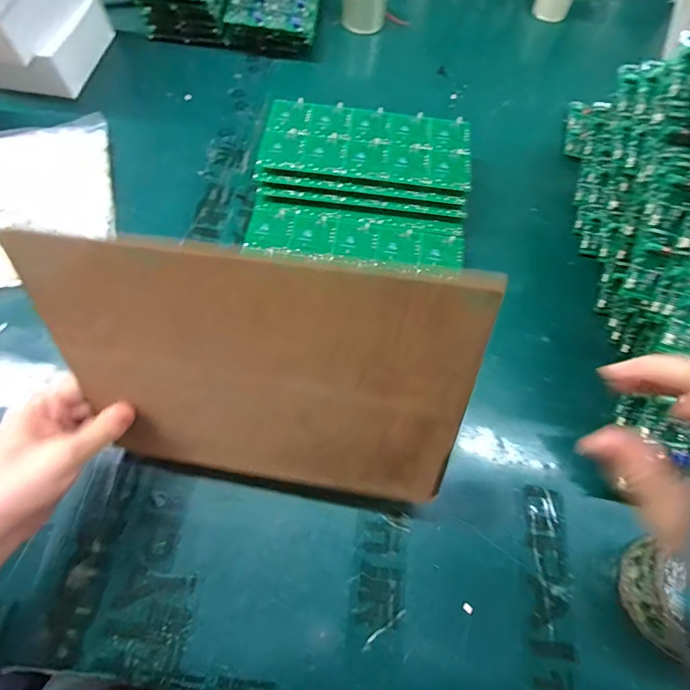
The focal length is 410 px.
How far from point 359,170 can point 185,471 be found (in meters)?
0.334

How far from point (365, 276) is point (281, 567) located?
0.252m

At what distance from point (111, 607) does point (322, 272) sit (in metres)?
0.299

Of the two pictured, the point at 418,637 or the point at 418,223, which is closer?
the point at 418,637

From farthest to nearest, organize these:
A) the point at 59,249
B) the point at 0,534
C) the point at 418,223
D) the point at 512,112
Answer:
1. the point at 512,112
2. the point at 418,223
3. the point at 0,534
4. the point at 59,249

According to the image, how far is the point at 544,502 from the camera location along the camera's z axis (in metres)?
0.353

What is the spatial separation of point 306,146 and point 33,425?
1.155ft

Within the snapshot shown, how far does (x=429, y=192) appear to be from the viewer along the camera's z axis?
1.437 feet

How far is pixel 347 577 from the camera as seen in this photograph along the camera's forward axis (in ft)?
1.070

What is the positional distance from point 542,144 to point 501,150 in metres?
0.053

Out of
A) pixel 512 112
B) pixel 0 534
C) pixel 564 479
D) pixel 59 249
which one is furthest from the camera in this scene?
pixel 512 112

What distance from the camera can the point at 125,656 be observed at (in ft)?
0.981

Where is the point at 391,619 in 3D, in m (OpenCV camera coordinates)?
(0.036, 0.207, 0.314)

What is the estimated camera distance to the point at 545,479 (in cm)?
36.1

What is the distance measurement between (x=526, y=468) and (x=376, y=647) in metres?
0.187

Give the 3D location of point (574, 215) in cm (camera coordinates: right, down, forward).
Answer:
(26.7, -15.1, 47.2)

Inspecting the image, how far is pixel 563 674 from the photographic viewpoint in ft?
0.991

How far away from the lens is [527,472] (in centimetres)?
36.2

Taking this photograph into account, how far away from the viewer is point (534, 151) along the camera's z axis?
517 mm

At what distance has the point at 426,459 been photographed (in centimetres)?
28.1

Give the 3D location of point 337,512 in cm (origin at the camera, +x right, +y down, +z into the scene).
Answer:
(-0.5, 13.9, 34.7)

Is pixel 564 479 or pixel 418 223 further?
pixel 418 223

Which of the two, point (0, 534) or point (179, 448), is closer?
point (0, 534)
